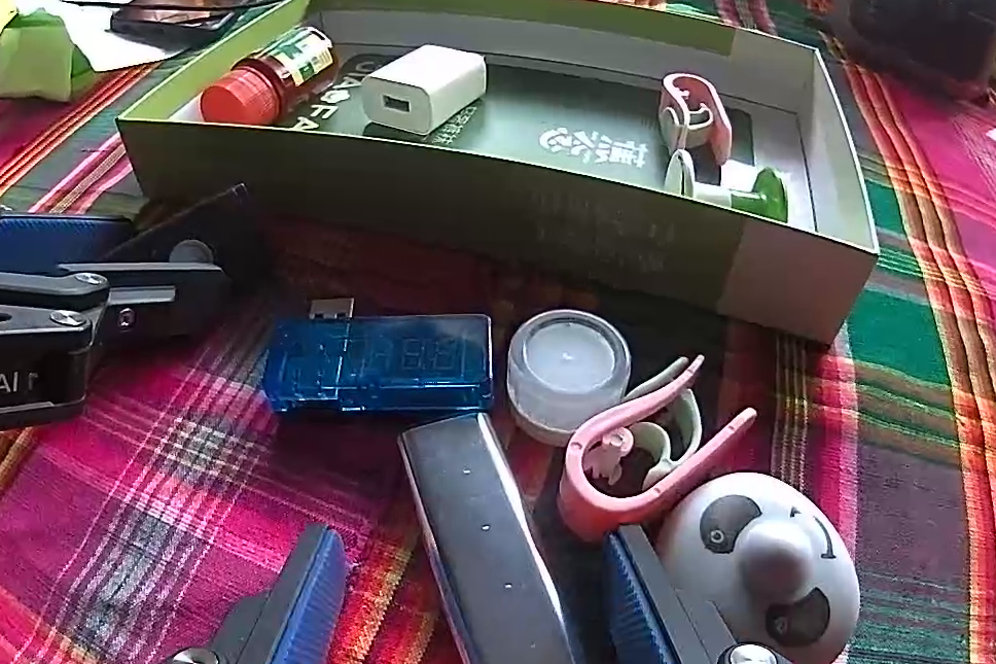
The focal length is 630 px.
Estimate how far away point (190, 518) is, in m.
0.132
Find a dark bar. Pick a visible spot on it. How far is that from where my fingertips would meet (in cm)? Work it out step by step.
Where the fingertips would meet: at (470, 555), depth ~ 12.9 cm
Dark bar: at (501, 587), depth ~ 11.0 cm
Ahead = object depth - fingertip depth = 11.0 - 12.9 = -1.9 cm
Right of the fingertips ~ 0.5 cm
Down from the fingertips ~ 0.1 cm
Straight-line distance = sqrt(ahead**2 + right**2 + down**2) = sqrt((-1.9)**2 + 0.5**2 + 0.1**2) = 2.0 cm
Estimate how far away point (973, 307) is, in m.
0.167
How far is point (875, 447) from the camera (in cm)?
13.7
